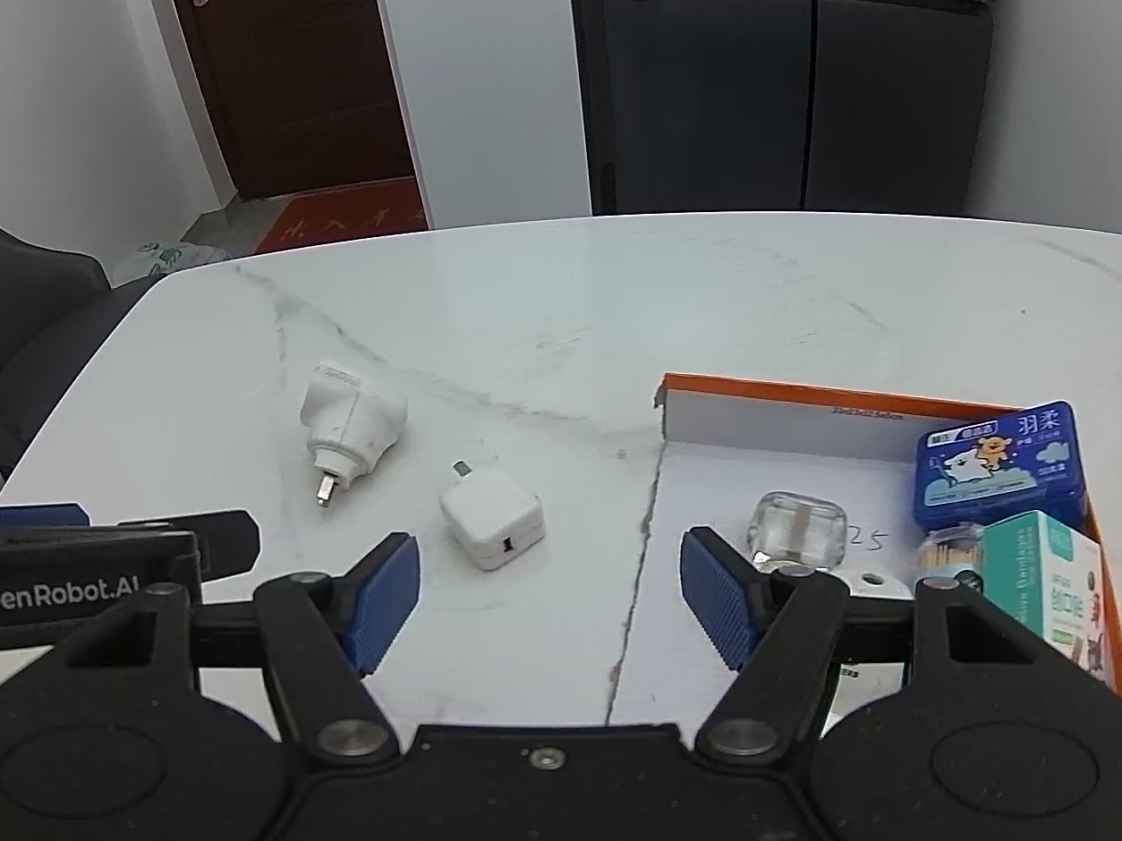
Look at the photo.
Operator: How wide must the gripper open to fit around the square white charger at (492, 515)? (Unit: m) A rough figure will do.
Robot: 0.04 m
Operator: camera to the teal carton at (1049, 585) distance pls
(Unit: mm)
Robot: 195 mm
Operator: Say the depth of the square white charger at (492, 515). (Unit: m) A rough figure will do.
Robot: 0.32 m
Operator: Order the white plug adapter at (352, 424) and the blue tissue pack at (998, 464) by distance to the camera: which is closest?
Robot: the blue tissue pack
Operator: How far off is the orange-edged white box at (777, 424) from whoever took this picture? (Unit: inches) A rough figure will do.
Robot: 13 in
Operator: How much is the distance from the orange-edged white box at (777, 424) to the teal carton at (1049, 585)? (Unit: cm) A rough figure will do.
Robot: 17 cm
